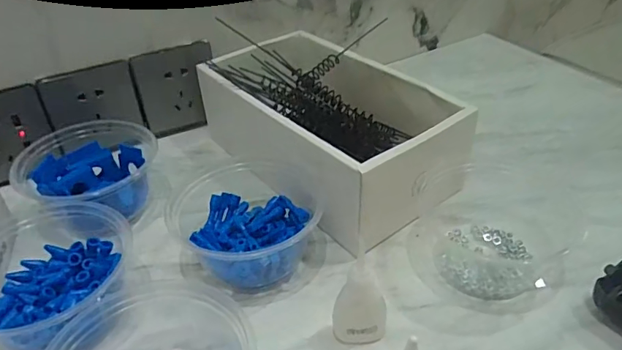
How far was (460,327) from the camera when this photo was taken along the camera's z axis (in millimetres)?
338

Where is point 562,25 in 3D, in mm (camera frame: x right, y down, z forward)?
(439, -259, 851)

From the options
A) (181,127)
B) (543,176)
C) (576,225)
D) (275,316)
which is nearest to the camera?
(275,316)

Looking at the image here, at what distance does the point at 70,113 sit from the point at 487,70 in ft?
1.683

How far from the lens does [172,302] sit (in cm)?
37.2

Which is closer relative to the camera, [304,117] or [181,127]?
[304,117]

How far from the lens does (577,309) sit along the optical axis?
0.349 meters

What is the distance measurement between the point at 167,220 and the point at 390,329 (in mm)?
215

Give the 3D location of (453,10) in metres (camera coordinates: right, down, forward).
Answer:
(0.199, -0.229, 0.682)

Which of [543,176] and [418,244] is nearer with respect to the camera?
[418,244]

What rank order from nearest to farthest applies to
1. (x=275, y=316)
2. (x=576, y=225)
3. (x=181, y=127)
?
(x=275, y=316)
(x=576, y=225)
(x=181, y=127)

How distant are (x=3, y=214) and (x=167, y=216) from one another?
13.3 centimetres

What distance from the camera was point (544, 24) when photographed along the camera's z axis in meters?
0.825

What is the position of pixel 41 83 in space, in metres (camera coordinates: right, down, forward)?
(-0.251, -0.085, 0.458)

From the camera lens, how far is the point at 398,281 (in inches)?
14.85

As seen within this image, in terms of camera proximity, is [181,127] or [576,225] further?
[181,127]

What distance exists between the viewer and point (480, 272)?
14.60 inches

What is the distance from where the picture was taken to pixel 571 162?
1.574ft

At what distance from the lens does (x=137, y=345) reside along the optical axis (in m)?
0.340

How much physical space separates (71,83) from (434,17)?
46.6 cm

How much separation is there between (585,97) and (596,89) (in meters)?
0.025

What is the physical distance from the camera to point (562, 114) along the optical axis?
0.556 meters

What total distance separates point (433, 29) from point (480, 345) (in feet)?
1.575
